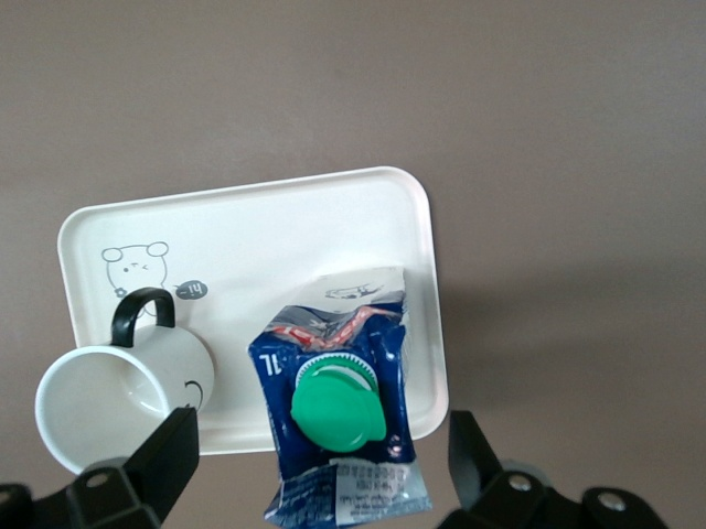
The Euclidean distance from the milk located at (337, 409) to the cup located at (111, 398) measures 28.2 cm.
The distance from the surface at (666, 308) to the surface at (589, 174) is 12.0 cm.
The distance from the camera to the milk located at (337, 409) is 14.6 cm.
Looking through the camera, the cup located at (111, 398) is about 34.4 cm away.
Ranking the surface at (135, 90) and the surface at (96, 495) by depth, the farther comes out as the surface at (135, 90).
